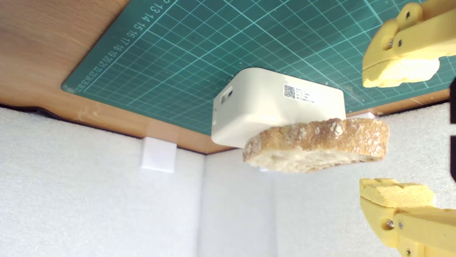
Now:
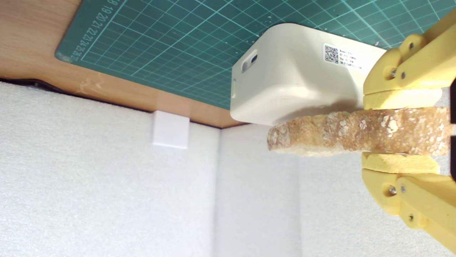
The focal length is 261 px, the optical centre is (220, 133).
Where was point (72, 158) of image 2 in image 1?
[65, 179]
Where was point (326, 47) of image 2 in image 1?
[285, 86]
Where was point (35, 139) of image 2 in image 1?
[32, 160]
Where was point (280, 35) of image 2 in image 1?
[249, 76]
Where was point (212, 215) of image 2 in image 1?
[196, 237]
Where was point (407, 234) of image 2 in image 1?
[366, 246]
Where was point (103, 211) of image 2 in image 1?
[92, 230]
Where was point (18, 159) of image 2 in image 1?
[16, 179]
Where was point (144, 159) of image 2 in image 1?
[132, 181]
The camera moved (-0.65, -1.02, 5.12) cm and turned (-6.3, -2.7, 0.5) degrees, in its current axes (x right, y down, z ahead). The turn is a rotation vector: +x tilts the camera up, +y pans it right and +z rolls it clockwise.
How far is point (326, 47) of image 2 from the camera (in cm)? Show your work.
Same point in image 1: (285, 86)
Lens distortion: small
Corrected for the turn = (285, 86) rotated by (6.3, 2.7, -0.5) degrees = (300, 54)
Parallax in x = 300 − 326 = -26 px
Pixels from centre = 300 − 220 = 80 px
Depth = (focal length × move right − pixels from centre × move ahead) ÷ parallax = (261 × (-0.65) − 80 × 5.12) ÷ (-26) = (-169.65 − 409.6) ÷ (-26) = -579.25 ÷ (-26) = 22.3 cm
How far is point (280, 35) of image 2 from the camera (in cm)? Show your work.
Same point in image 1: (249, 76)
Lens distortion: small
Corrected for the turn = (249, 76) rotated by (6.3, 2.7, -0.5) degrees = (262, 44)
Parallax in x = 262 − 280 = -18 px
Pixels from centre = 262 − 220 = 42 px
Depth = (focal length × move right − pixels from centre × move ahead) ÷ parallax = (261 × (-0.65) − 42 × 5.12) ÷ (-18) = (-169.65 − 215.04) ÷ (-18) = -384.69 ÷ (-18) = 21.4 cm
